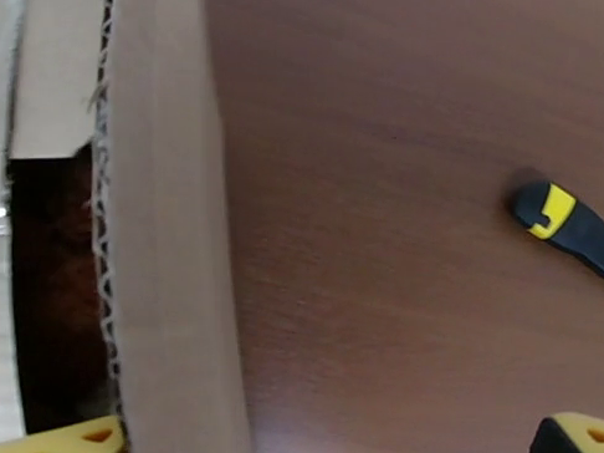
### If this photo were flipped top to bottom, which half would the part of the box located at (26, 64) appear in, left or right?
left

### From which side should air be blown at the box located at (26, 64) to move it away from the photo's middle, right or left?
right

